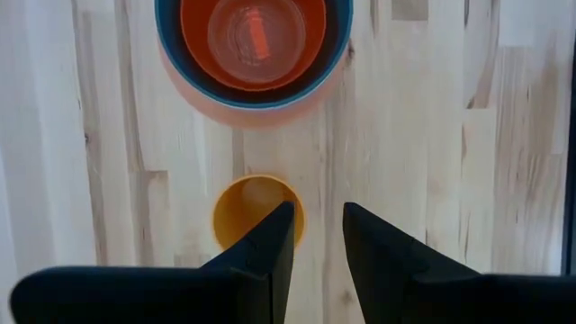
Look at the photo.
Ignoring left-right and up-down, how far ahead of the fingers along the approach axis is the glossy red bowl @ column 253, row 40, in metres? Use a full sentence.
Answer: The forward offset of the glossy red bowl @ column 253, row 40 from the gripper's fingertips along the approach axis is 0.251m.
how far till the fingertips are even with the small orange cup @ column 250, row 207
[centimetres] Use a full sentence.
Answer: The axial distance from the jaws to the small orange cup @ column 250, row 207 is 20.6cm.
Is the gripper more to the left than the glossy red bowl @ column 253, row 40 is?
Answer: No
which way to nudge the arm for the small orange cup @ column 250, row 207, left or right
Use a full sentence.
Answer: With the gripper as reference, the small orange cup @ column 250, row 207 sits to the left.
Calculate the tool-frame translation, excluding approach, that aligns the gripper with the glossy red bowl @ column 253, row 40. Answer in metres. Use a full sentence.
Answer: The in-plane displacement from the gripper axis to the glossy red bowl @ column 253, row 40 amounts to 0.052m left and 0.075m up.
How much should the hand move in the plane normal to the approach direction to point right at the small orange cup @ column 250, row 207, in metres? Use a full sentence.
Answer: Aligning the claw with the small orange cup @ column 250, row 207 in the gripper's frame takes 0.057m left and 0.107m down.
